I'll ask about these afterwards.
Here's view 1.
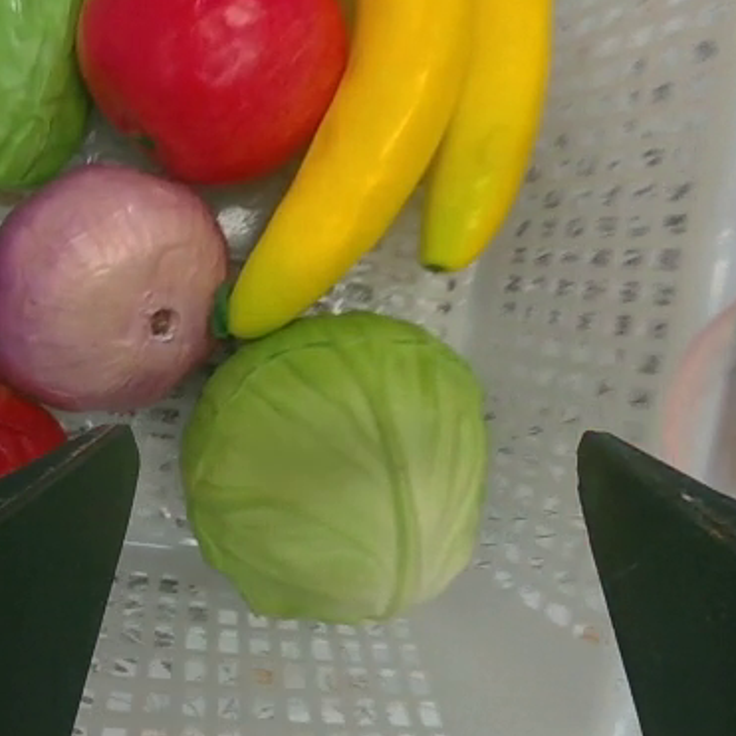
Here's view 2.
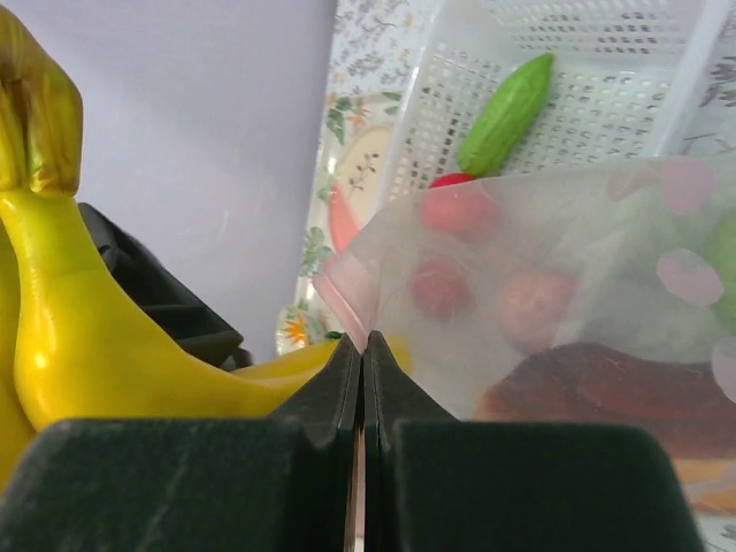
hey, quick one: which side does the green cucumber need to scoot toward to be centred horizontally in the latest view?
left
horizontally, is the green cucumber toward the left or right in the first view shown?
left
